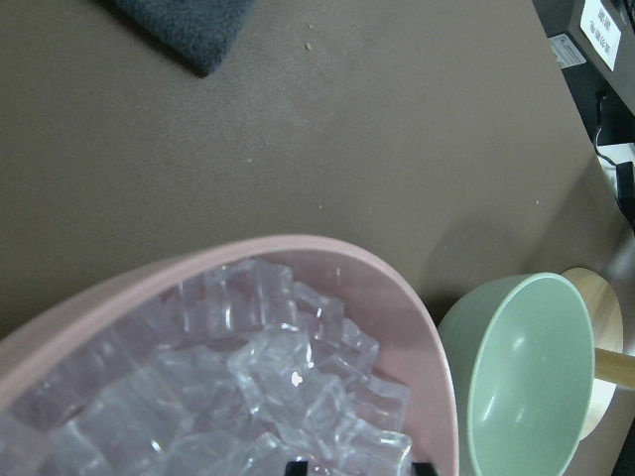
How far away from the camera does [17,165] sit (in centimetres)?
16.9

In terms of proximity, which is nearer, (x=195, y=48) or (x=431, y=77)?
(x=195, y=48)

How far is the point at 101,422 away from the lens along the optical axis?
154mm

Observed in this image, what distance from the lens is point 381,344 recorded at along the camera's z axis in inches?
8.89

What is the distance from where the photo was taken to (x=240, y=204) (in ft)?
0.721

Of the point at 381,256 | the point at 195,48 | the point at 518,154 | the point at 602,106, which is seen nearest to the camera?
the point at 195,48

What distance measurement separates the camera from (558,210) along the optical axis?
0.381 metres

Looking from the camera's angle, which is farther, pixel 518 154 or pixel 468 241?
pixel 518 154

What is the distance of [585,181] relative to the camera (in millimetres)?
406

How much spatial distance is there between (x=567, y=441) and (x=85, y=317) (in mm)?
306

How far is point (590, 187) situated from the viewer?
0.411 meters

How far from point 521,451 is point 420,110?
9.09 inches

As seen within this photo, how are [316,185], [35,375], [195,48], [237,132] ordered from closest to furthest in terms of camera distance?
[35,375] < [195,48] < [237,132] < [316,185]

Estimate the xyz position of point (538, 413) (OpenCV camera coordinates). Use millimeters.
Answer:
(151, 121, 315)

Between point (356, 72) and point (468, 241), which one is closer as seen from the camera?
point (356, 72)

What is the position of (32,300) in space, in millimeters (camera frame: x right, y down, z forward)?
(-108, 24, 173)

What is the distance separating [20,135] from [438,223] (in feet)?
0.755

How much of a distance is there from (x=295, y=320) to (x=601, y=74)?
0.485 m

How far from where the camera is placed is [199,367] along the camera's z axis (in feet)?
0.570

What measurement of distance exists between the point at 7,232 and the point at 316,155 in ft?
0.465

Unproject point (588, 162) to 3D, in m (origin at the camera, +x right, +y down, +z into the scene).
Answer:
(0.240, -0.066, 0.408)

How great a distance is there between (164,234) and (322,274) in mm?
74

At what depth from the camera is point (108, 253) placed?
0.188 meters
